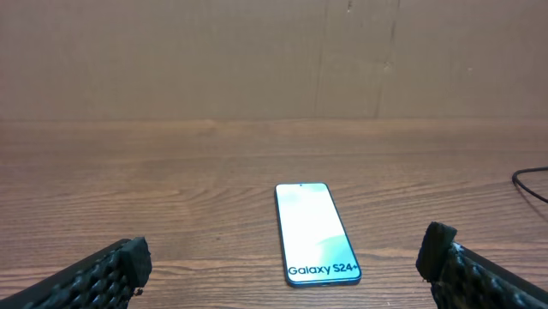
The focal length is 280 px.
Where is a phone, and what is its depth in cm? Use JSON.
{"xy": [320, 261], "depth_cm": 29.0}
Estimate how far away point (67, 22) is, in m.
0.49
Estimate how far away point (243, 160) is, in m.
0.47
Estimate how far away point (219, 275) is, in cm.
28.0
